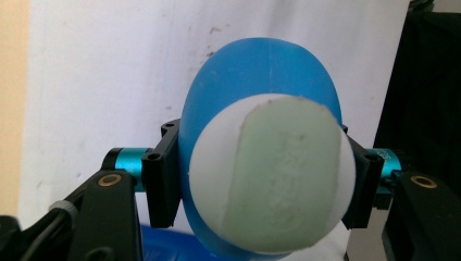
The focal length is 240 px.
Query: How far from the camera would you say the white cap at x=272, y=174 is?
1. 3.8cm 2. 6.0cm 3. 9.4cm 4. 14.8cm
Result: 2
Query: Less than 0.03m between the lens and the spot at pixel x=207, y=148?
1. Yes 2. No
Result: 2
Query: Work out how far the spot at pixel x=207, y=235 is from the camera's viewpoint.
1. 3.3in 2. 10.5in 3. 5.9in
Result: 1
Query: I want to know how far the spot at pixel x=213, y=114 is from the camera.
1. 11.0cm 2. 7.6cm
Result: 2
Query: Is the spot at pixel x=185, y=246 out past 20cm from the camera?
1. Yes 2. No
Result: 1
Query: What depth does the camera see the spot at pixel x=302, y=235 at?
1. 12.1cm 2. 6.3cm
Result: 2
